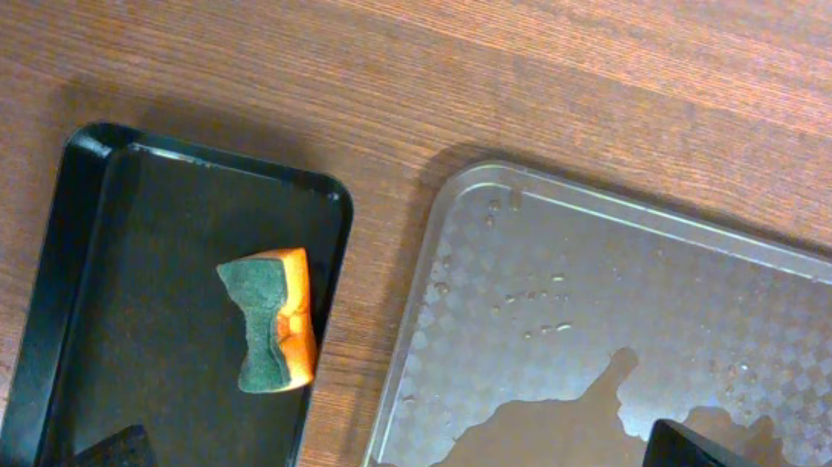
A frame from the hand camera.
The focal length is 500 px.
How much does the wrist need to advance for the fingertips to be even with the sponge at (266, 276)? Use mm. around 218 millimeters
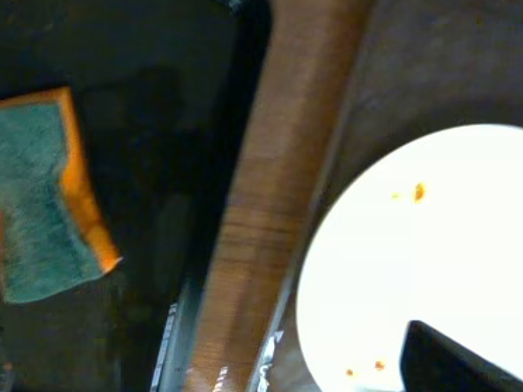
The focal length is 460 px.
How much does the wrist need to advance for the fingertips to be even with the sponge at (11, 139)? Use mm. around 119 millimeters
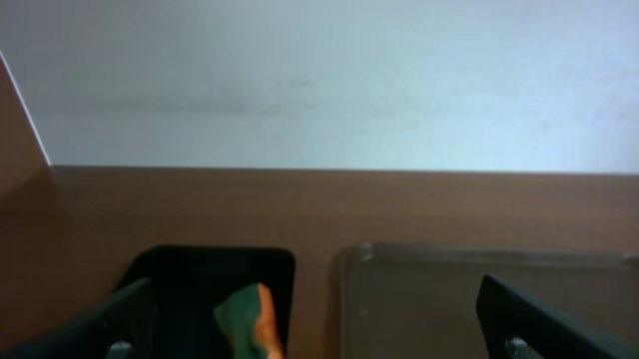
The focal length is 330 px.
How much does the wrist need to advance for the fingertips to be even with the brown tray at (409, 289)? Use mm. around 223 millimeters
